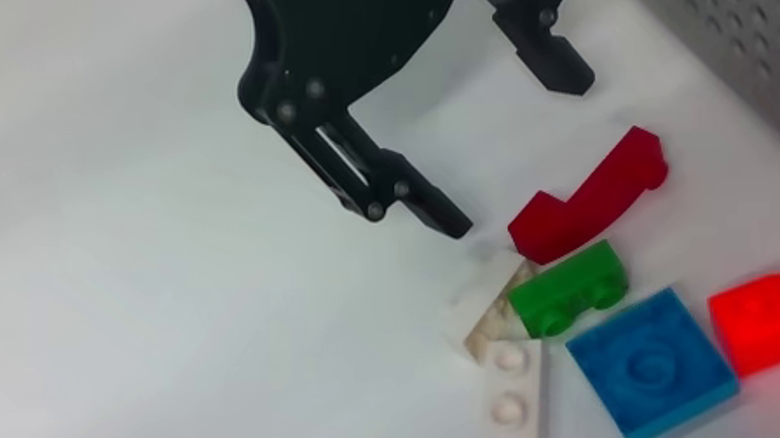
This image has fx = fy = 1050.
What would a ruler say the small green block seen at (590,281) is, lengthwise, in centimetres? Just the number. 3.1
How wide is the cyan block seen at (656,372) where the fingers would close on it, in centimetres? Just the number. 3.1
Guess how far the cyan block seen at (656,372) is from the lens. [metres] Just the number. 0.275
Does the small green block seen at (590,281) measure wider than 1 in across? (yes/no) no
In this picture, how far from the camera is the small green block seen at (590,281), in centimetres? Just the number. 29.6
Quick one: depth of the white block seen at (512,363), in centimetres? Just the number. 30.1
